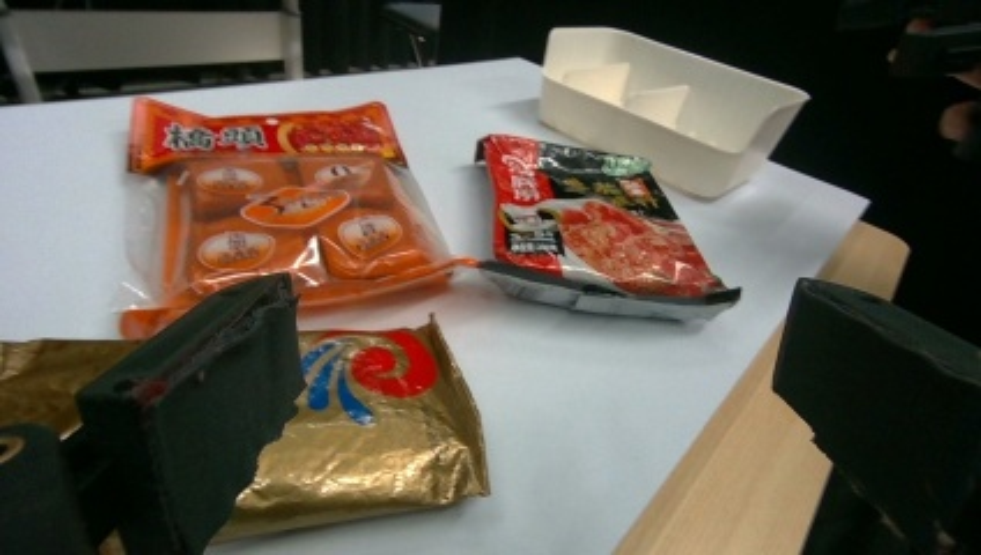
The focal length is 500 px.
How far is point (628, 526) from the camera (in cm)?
19.2
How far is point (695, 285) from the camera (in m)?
0.28
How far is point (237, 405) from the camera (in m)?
0.07
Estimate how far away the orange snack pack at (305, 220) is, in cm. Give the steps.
True size ~ 15.6 cm
Opposite edges: (162, 217), (433, 223)
Apparent size = sqrt((433 - 162)**2 + (223 - 217)**2) = 271 px
Distance = focal length * true size / apparent size = 500 * 15.6 / 271 = 28.8 cm
